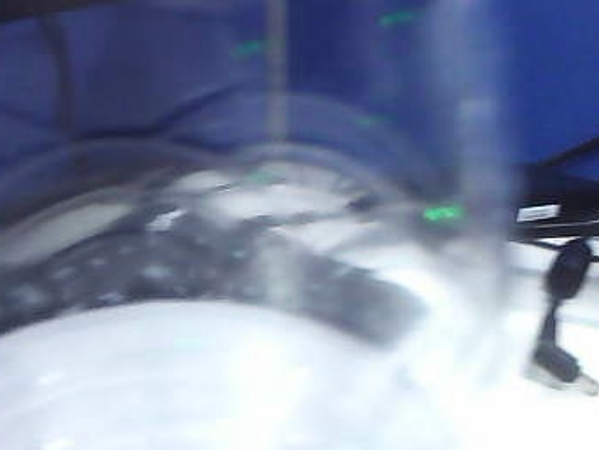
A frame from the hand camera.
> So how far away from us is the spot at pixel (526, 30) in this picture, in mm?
589 mm
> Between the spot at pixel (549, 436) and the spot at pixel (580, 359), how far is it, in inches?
2.1 in
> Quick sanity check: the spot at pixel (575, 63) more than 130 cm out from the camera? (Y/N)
N
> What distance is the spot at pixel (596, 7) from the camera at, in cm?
56.0 cm
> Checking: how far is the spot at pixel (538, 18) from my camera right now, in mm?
581 mm
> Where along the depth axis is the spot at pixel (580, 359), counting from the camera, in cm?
32.0 cm
